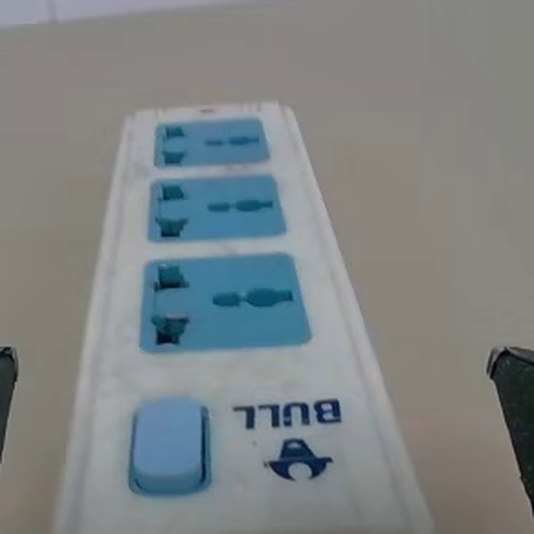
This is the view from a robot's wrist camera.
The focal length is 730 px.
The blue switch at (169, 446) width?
11 mm
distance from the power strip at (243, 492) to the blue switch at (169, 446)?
13 mm
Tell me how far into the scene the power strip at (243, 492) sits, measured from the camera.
107 mm
